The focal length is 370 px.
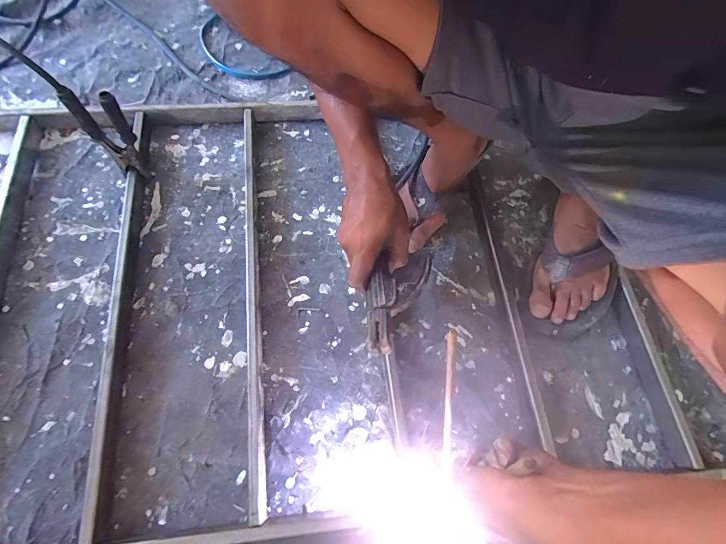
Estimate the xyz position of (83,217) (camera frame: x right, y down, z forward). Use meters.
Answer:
(-0.429, -0.084, 0.565)

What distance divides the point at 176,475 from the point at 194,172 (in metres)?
0.443

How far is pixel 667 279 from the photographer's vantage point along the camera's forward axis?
324 millimetres

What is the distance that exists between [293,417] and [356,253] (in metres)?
0.232

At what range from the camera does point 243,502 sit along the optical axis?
43.6 cm

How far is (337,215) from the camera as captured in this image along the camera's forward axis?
1.935 feet

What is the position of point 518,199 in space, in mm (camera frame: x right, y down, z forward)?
(255, -119, 603)

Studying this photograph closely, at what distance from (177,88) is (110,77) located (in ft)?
0.438

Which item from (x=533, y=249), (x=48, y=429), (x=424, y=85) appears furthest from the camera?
(x=533, y=249)

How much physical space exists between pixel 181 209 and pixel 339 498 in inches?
18.51

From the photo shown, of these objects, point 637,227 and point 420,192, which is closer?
point 637,227

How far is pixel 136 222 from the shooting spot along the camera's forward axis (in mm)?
556

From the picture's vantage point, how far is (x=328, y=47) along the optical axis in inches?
10.38

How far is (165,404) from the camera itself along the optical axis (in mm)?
468

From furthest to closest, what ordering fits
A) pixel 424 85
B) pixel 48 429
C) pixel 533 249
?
1. pixel 533 249
2. pixel 48 429
3. pixel 424 85

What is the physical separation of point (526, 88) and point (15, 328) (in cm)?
68.4

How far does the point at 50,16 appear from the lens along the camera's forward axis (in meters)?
0.716

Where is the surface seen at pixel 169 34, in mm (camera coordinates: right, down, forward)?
(-387, -476, 735)

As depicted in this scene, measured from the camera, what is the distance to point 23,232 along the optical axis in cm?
54.3

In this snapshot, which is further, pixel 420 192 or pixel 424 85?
pixel 420 192

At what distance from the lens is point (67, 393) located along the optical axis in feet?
1.549

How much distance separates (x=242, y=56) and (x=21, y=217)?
467 mm

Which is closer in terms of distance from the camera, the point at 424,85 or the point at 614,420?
the point at 424,85
